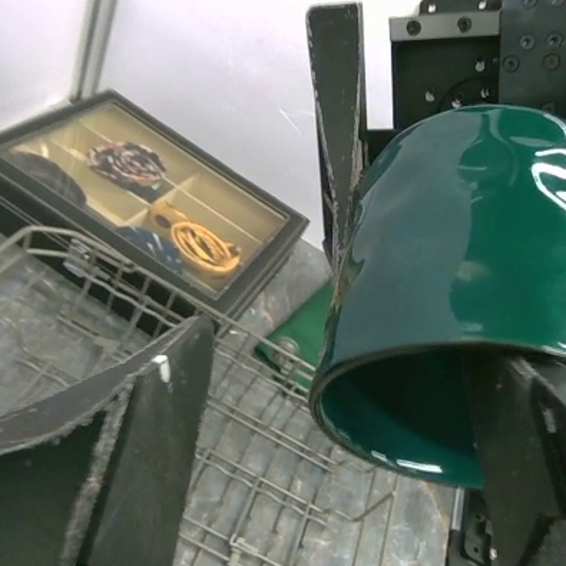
The dark green glazed mug at (495, 235) is positioned to the gripper's right.
